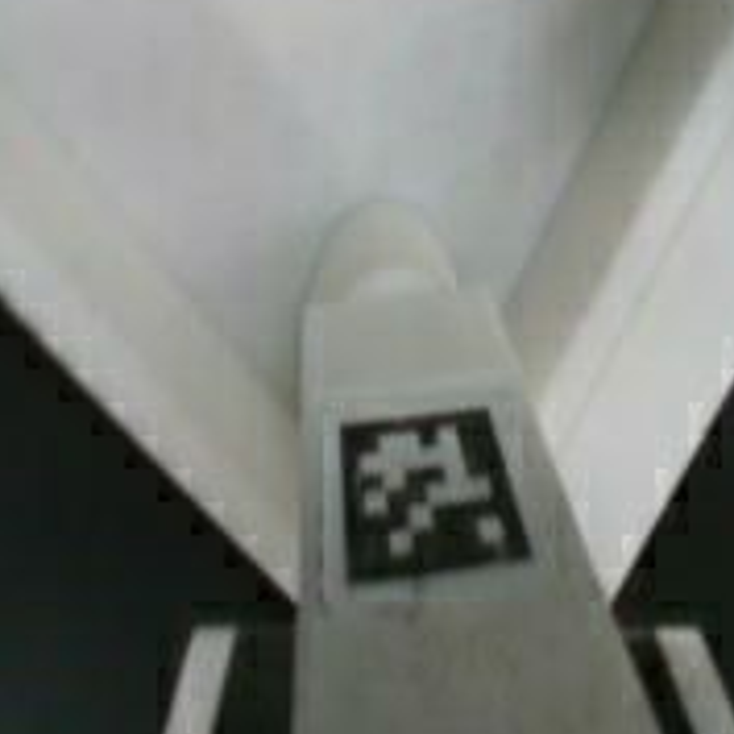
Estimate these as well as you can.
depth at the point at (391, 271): 11 cm
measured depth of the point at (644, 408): 12 cm
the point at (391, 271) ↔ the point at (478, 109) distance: 3 cm
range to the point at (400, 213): 13 cm
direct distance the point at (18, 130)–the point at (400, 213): 7 cm
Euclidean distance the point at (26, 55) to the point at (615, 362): 11 cm
